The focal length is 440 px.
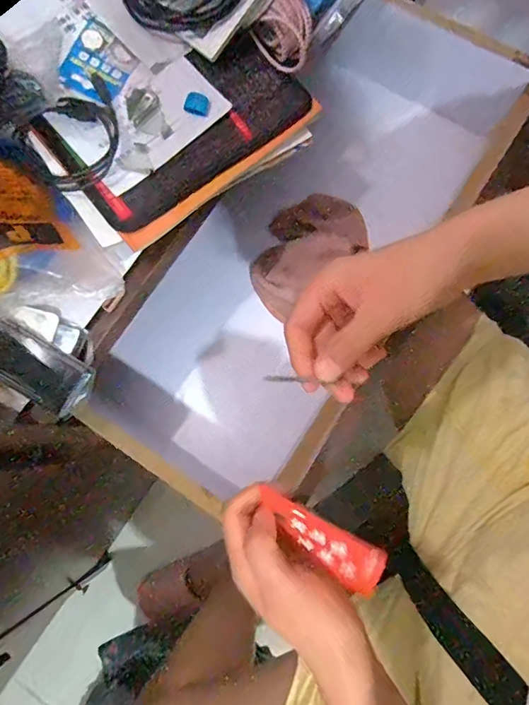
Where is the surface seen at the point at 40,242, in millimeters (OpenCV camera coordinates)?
(-165, -81, 323)

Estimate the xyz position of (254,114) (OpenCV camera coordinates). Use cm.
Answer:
(-0.8, -20.8, 38.2)

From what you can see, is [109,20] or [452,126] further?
[452,126]

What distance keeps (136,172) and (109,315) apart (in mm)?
118

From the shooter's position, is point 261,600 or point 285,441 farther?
point 285,441

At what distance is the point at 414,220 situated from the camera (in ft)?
1.781

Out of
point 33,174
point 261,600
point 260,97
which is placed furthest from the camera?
point 260,97

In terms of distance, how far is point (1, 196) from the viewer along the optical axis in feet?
1.039

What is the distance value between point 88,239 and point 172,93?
143 mm

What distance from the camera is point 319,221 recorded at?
501 millimetres

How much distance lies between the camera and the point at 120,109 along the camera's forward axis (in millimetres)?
360

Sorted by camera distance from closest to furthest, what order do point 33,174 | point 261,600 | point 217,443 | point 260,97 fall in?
point 261,600 → point 33,174 → point 260,97 → point 217,443

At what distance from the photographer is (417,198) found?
0.535 metres

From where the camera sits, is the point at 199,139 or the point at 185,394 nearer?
the point at 199,139

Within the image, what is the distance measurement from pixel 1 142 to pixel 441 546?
54.5cm

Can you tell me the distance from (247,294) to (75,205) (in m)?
0.215

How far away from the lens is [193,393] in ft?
1.624

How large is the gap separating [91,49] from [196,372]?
1.025ft

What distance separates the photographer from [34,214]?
1.076ft

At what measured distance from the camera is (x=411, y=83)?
1.681 ft

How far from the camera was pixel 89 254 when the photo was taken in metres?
0.343

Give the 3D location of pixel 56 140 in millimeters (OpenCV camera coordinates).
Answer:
(-166, -169, 350)

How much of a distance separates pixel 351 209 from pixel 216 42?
22.6 cm
